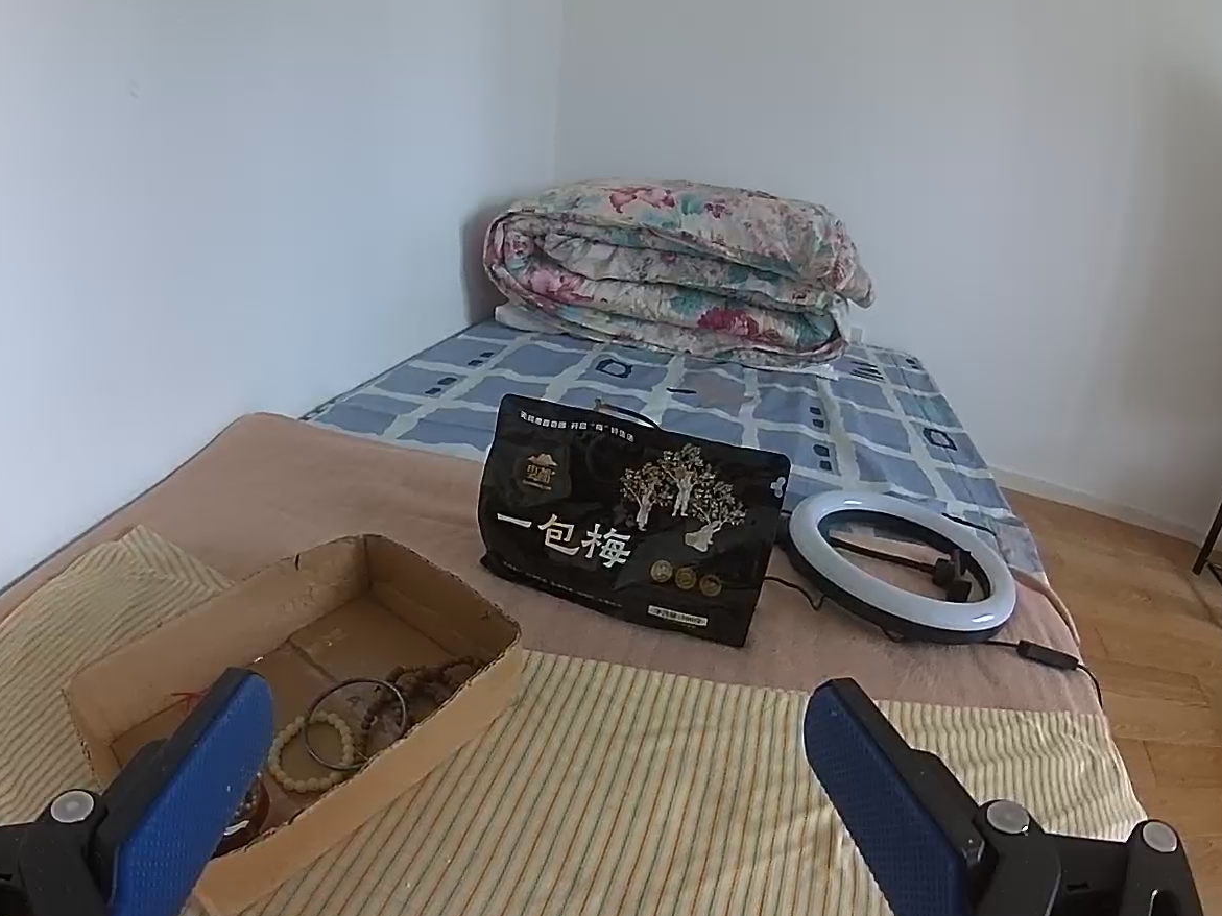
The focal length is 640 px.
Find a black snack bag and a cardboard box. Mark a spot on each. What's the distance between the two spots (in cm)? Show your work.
Black snack bag: pixel (623, 517), depth ≈ 49.1 cm
Cardboard box: pixel (351, 607), depth ≈ 47.9 cm
Offset across the image ≈ 22.2 cm
Depth offset = 49.1 - 47.9 = 1.2 cm
Distance = sqrt(offset across the image^2 + depth offset^2) = sqrt(22.2^2 + 1.2^2) = 22.2 cm
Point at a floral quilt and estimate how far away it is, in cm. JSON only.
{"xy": [716, 272], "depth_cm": 111.1}
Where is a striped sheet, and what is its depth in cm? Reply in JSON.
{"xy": [623, 904], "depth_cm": 28.6}
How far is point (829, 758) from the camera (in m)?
0.095
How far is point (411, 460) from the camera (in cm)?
70.7
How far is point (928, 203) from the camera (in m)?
1.258
